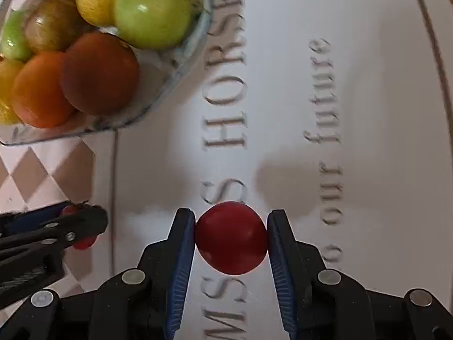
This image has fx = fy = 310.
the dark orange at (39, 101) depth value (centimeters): 19.2
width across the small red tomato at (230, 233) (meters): 0.029
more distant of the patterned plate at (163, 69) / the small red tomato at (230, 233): patterned plate
